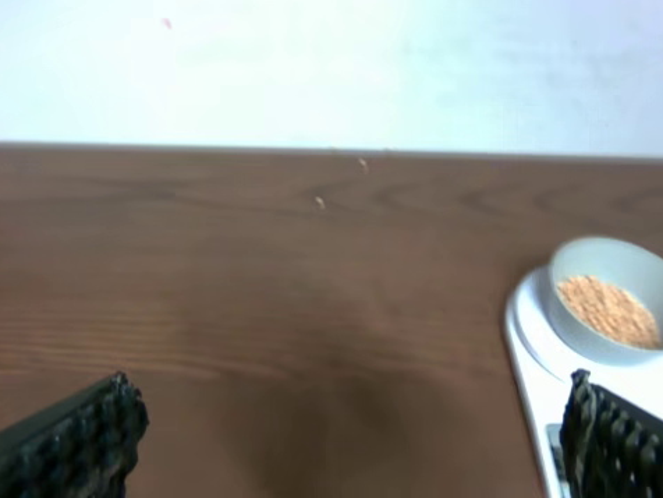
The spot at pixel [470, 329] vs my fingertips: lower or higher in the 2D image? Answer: higher
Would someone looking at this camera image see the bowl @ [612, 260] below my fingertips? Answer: no
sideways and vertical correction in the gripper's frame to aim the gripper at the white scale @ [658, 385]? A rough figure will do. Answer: 25 centimeters to the right, 20 centimeters down
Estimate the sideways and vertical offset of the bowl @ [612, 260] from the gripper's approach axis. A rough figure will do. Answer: 23 centimeters to the right, 12 centimeters down
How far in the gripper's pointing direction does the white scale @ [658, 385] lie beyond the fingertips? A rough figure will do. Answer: around 21 centimeters
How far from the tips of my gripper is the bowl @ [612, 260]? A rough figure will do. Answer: around 39 centimeters
